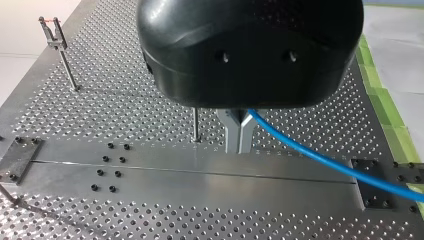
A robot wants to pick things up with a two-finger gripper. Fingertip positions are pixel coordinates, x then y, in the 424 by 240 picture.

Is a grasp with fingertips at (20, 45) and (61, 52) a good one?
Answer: No

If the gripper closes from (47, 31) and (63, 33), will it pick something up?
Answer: No

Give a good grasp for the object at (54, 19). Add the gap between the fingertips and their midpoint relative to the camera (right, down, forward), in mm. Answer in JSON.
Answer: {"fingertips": [[42, 42], [63, 25]], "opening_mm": 61, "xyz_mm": [-307, -181, 577]}

